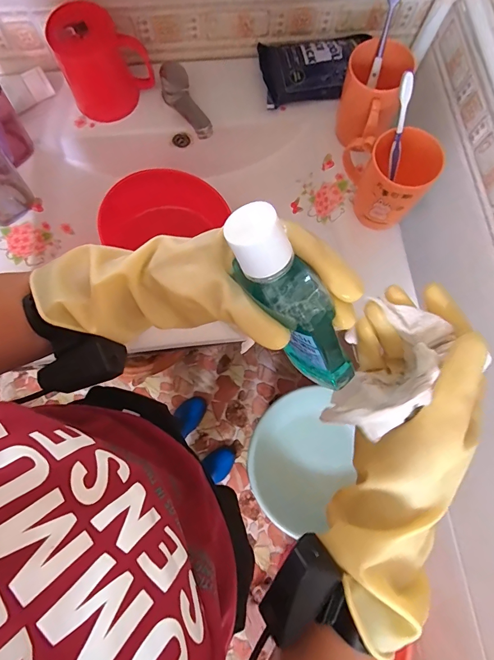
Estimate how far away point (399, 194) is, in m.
0.442
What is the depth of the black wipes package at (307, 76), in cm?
56.3
